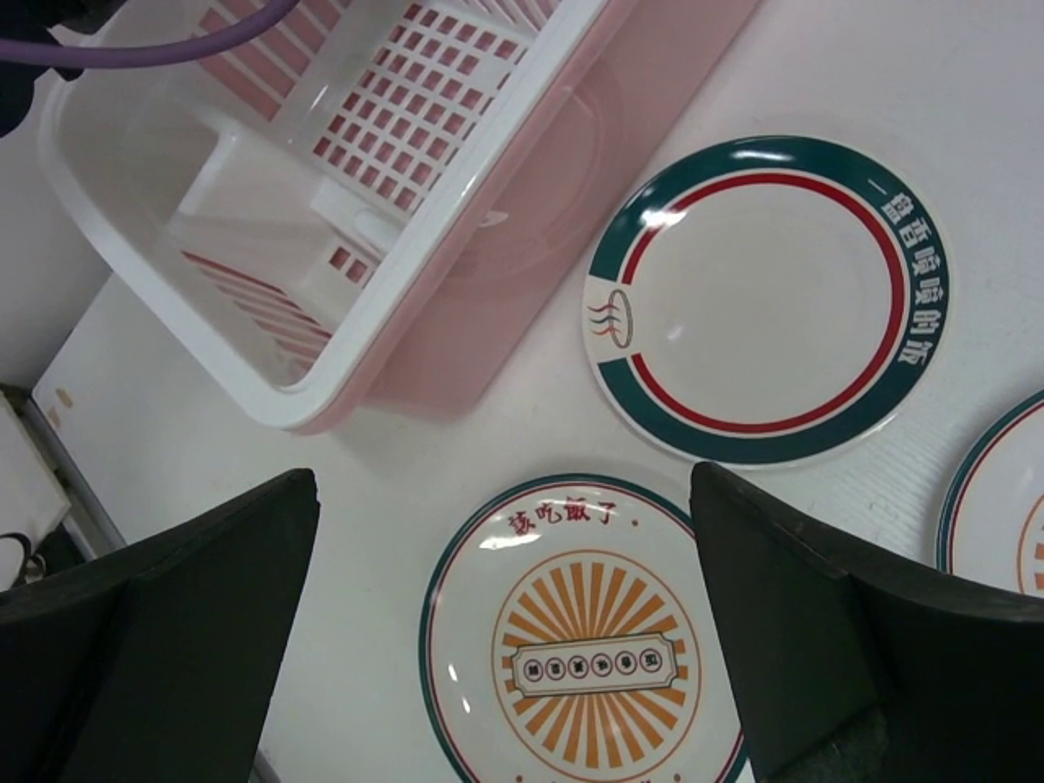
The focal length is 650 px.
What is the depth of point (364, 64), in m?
0.474
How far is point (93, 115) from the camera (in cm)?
39.4
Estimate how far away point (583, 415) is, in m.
0.365
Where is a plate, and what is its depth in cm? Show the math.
Position in the image: (767, 292)
Edges: (584, 300), (946, 300)
Apparent span = 946 - 584 = 362 px
Actual span ≈ 17.6 cm
Depth = focal length * actual span / apparent span = 650 * 17.6 / 362 = 31.6 cm
